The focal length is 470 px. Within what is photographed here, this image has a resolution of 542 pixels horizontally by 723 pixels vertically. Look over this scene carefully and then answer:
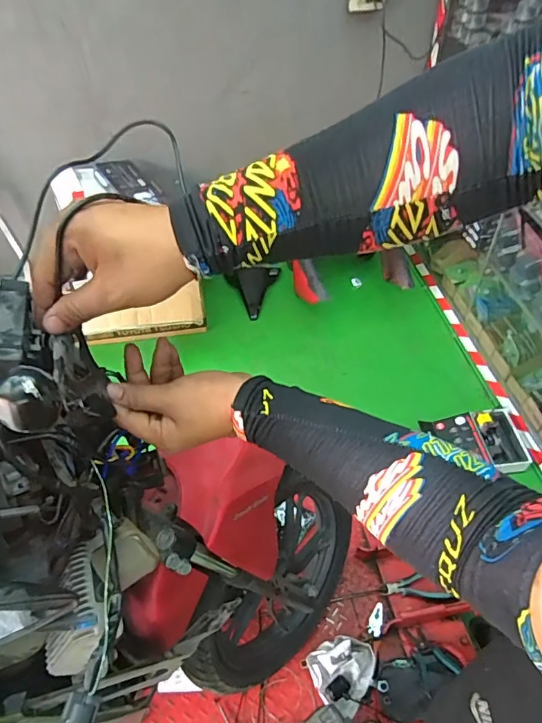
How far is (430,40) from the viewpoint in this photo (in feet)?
6.516

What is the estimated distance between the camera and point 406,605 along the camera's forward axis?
1.017 m

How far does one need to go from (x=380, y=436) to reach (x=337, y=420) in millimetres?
39

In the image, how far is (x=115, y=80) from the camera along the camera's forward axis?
195.4 cm

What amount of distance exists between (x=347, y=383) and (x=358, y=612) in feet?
3.490

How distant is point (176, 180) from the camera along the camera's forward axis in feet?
6.696

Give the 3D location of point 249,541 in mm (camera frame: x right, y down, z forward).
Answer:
(-29, 259, 613)

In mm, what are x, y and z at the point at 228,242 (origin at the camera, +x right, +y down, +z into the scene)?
(-30, -75, 363)

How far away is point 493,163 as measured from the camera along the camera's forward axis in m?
0.339

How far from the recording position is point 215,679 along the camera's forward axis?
712 mm

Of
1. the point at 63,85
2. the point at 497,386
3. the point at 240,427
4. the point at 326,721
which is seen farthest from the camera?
the point at 63,85

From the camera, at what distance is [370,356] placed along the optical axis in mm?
2010

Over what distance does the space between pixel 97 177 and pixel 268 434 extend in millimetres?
1773

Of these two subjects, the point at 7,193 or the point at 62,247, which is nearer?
the point at 62,247

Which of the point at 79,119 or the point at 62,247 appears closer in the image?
the point at 62,247

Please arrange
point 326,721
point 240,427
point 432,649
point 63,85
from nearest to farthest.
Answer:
1. point 240,427
2. point 326,721
3. point 432,649
4. point 63,85

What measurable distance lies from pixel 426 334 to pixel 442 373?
17.7 centimetres

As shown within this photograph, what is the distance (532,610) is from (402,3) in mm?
2170

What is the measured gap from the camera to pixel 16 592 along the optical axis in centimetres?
31.4

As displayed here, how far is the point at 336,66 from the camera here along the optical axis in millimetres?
2069

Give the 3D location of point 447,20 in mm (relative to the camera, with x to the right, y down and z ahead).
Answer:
(597, -1082, 1863)

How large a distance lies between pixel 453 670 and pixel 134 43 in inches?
84.59

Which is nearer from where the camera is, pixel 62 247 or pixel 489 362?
pixel 62 247
